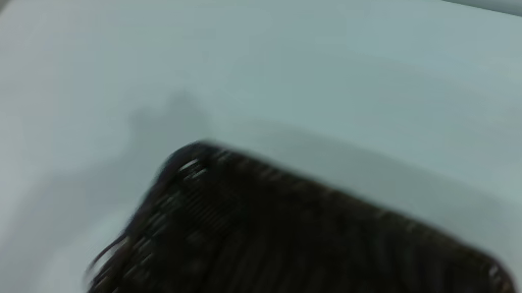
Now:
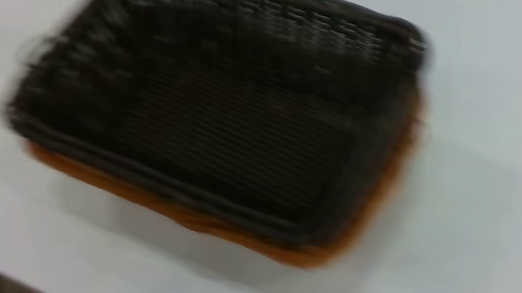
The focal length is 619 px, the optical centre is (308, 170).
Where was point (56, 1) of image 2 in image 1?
[136, 143]
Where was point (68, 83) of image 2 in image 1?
[135, 288]
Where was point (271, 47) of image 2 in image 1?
[338, 238]
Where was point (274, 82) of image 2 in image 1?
[346, 263]
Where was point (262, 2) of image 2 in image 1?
[323, 207]
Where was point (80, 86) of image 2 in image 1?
[147, 286]
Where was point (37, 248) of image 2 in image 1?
out of view
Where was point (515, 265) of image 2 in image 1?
out of view
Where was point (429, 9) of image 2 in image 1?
out of view
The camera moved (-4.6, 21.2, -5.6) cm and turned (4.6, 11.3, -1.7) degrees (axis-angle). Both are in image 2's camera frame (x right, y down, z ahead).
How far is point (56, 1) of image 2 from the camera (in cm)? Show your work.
In image 1: (136, 143)
Lens distortion: small
Without the rotation = (136, 143) rotated by (-4.6, -11.3, 1.7) degrees = (-5, 185)
Shift in y = 185 - 1 = 184 px
Pixels from centre = 185 - 170 = 15 px
Depth = (focal length * move down - pixels from centre * move ahead) / shift = (619 * 21.2 - 15 * (-5.6)) / 184 = (13122.8 - (-84)) / 184 = 13206.8 / 184 = 71.8 cm
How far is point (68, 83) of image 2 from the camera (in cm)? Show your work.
In image 1: (135, 288)
Lens distortion: small
Without the rotation = (135, 288) rotated by (-4.6, -11.3, 1.7) degrees = (-16, 345)
Shift in y = 345 - 83 = 262 px
Pixels from centre = 345 - 170 = 175 px
Depth = (focal length * move down - pixels from centre * move ahead) / shift = (619 * 21.2 - 175 * (-5.6)) / 262 = (13122.8 - (-980)) / 262 = 14102.8 / 262 = 53.8 cm
